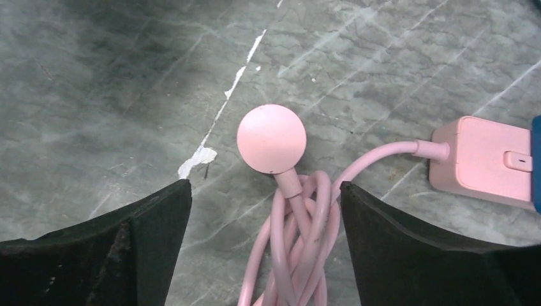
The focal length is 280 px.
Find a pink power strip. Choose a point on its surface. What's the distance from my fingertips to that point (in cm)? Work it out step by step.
Where the fingertips would meet: pixel (264, 186), depth ≈ 14.9 cm
Pink power strip: pixel (483, 172), depth ≈ 15.4 cm
Forward = object depth − fingertip depth = 15.4 − 14.9 = 0.5 cm
Right of the fingertips ≈ 12.3 cm
Down from the fingertips ≈ -0.7 cm
Distance = √(forward² + right² + down²) = √(0.5² + 12.3² + (-0.7)²) = 12.3 cm
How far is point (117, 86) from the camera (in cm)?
17.2
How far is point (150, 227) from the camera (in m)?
0.102
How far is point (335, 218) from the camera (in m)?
0.156
